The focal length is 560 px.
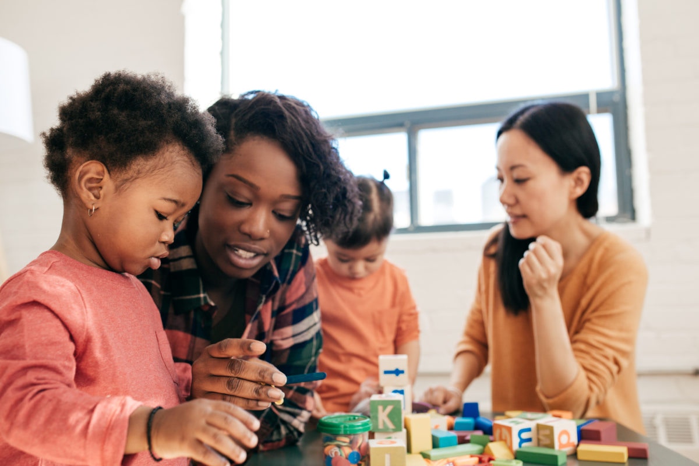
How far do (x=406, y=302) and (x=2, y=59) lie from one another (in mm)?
1558

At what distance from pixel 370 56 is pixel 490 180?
0.71 meters

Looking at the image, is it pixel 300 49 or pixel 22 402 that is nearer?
pixel 22 402

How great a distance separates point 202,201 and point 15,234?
1.66 metres

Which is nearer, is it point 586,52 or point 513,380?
point 513,380

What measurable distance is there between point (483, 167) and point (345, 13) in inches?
34.5

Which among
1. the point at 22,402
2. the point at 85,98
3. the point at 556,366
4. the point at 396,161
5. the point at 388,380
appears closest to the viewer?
the point at 22,402

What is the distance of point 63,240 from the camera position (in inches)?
24.9

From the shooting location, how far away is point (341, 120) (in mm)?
2301

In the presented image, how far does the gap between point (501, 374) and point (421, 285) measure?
2.01 ft

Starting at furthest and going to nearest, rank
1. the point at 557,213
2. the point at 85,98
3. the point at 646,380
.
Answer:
1. the point at 646,380
2. the point at 557,213
3. the point at 85,98

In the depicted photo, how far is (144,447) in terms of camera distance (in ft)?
1.46

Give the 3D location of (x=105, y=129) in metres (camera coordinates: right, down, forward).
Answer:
(-0.28, -0.12, 0.65)

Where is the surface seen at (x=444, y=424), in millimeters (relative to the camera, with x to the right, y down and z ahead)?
(152, 307, 893)

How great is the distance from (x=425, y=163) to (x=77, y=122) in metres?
1.70

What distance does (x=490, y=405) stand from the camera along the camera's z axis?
1.68 m

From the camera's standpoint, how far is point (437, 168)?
222 cm

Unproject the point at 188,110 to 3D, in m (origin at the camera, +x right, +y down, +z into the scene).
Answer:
(-0.21, -0.16, 0.73)

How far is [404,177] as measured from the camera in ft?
7.32

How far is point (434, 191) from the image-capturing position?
86.9 inches

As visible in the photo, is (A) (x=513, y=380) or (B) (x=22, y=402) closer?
(B) (x=22, y=402)

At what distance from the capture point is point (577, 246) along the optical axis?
4.45 ft

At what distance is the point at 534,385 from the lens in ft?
4.43
